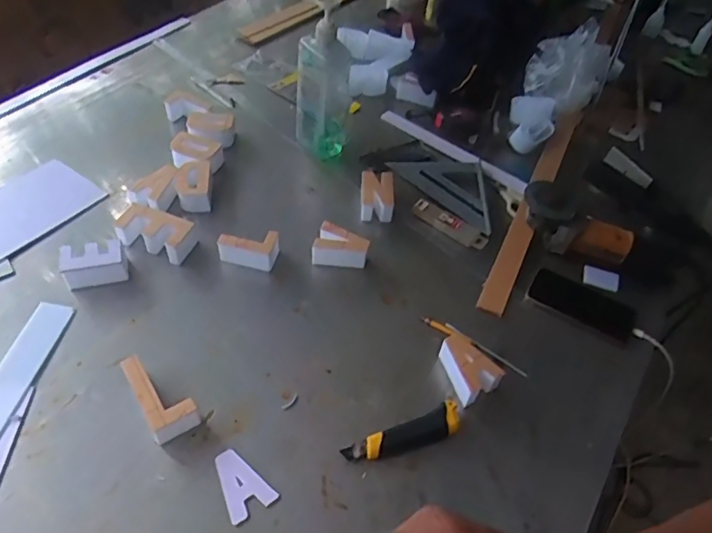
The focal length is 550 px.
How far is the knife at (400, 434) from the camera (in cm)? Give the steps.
Edge pixels: (350, 461), (459, 411)
Physical span parallel to the image plane ≈ 15.1 cm
Span in the image = sqrt((459 - 350)^2 + (461 - 411)^2) = 120 px
Depth = focal length * physical span / span in the image = 550 * 15.1 / 120 = 69.2 cm
